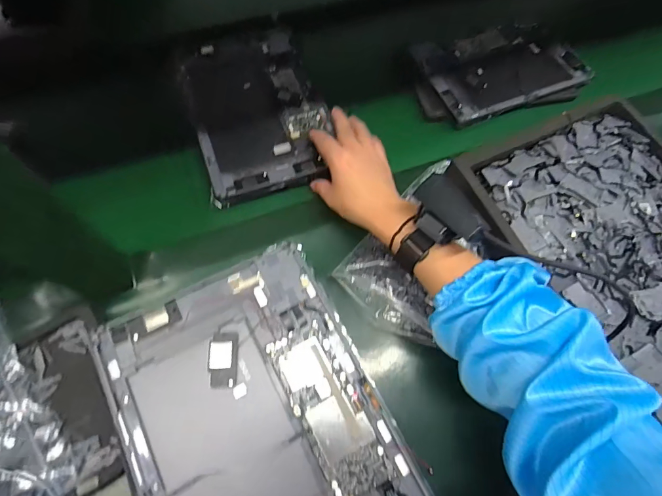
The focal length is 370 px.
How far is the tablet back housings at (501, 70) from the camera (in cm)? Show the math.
Edge pixels: (420, 105), (590, 67)
Actual size ≈ 26.2 cm
Size in pixels = √((590 - 420)² + (105 - 67)²) = 174 px
Distance from the camera = focal length × actual size / size in pixels = 370 × 26.2 / 174 = 55.7 cm
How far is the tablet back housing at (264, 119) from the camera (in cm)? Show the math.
Edge pixels: (232, 38), (275, 192)
Actual size ≈ 20.9 cm
Size in pixels = √((275 - 232)² + (192 - 38)²) = 160 px
Distance from the camera = focal length × actual size / size in pixels = 370 × 20.9 / 160 = 48.3 cm
